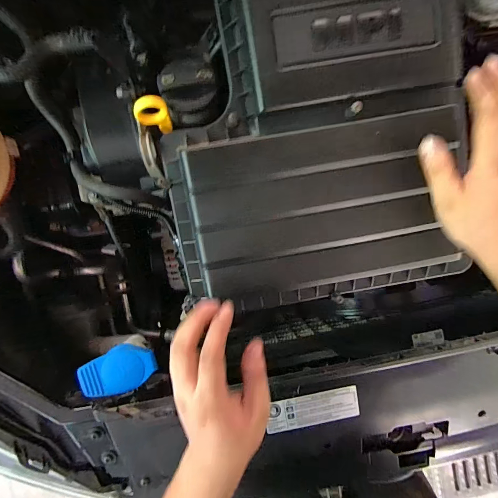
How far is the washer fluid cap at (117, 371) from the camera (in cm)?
43.6
